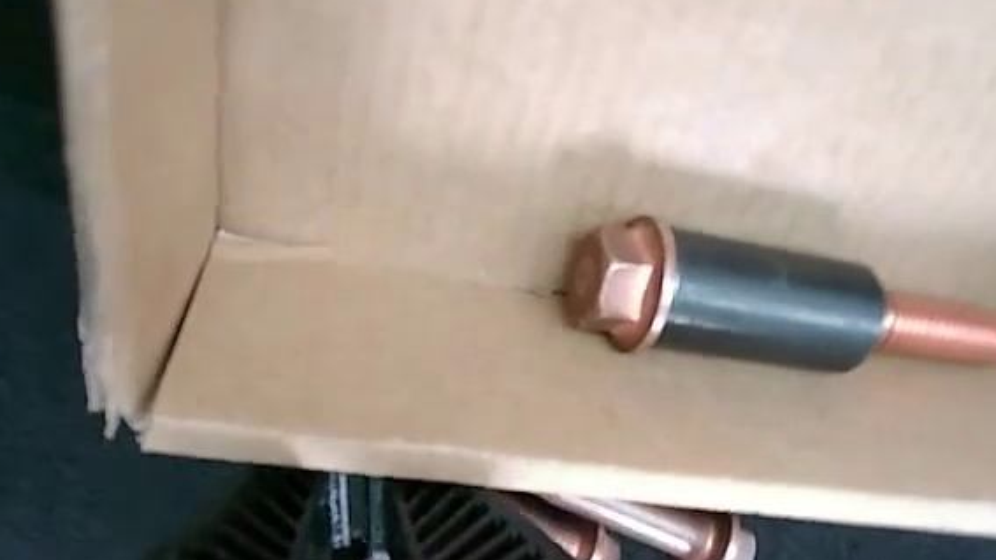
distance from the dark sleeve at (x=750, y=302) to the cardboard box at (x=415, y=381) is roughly 5.4cm
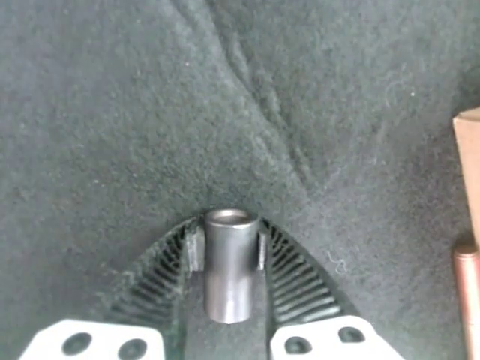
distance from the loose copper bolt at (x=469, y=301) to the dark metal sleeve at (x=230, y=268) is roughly 12.1cm
